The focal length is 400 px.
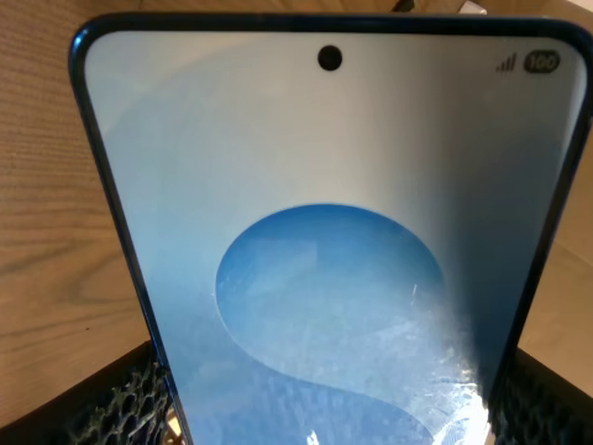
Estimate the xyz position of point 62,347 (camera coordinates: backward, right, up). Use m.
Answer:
(-0.319, -0.175, -0.095)

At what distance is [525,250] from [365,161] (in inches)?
1.29

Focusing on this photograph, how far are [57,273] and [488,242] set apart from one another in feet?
0.882

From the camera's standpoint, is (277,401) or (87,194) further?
(87,194)

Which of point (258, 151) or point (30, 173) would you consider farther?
point (30, 173)

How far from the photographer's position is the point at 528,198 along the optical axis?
0.063 metres

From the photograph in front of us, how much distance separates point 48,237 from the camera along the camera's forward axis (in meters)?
0.241

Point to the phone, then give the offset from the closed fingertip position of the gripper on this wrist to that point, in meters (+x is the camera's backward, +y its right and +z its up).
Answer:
(332, 247), offset (0.022, -0.002, 0.029)

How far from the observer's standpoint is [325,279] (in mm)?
76

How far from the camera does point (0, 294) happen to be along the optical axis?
0.794 ft

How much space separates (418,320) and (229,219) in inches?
1.61

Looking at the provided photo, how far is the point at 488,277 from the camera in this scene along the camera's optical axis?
70 millimetres

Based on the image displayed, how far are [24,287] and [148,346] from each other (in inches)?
8.06

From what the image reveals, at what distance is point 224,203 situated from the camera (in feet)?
0.234

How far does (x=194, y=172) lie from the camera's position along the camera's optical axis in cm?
6.9

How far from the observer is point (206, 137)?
6.7cm

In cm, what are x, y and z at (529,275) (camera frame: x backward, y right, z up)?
(-6.9, 4.2, -1.0)
